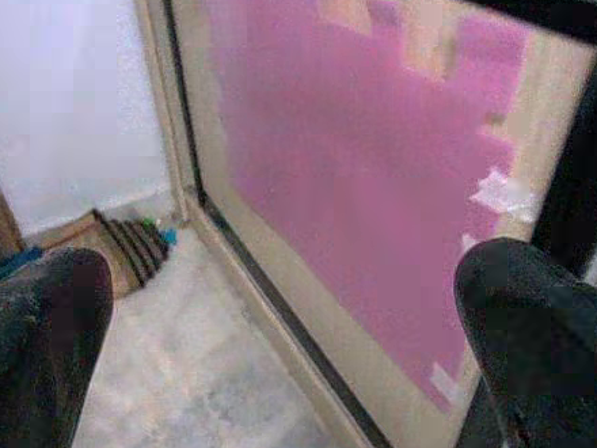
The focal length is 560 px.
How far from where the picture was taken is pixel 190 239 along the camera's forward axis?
121.5 centimetres

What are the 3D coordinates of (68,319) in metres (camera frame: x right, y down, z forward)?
(-0.033, 0.014, 0.078)

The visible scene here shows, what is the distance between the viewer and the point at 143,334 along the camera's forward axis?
1.009 metres

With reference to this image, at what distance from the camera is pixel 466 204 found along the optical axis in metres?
0.418

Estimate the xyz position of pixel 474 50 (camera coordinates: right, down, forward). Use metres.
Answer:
(0.109, -0.108, 0.362)

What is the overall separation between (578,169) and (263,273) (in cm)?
67.2

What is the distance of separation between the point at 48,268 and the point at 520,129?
32.6 centimetres

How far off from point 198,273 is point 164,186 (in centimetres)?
22.8

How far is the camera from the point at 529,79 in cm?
33.4

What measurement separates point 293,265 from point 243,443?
0.977 ft

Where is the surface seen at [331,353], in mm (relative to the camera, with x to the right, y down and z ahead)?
(46, 185, 793)

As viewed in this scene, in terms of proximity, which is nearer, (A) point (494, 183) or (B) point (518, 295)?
(B) point (518, 295)

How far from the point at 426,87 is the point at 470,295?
34.2 centimetres

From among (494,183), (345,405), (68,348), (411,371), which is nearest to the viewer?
(68,348)

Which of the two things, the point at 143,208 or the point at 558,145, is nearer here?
the point at 558,145

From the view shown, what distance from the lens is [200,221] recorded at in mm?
1160

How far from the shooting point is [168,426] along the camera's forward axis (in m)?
0.871

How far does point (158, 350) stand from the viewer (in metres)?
0.982

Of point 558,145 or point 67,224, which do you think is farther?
point 67,224

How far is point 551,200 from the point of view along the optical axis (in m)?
0.349

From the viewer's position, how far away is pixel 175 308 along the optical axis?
106.0 centimetres

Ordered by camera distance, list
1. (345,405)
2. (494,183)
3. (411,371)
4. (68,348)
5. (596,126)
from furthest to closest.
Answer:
(345,405)
(411,371)
(494,183)
(596,126)
(68,348)

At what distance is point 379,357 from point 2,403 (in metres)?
0.614
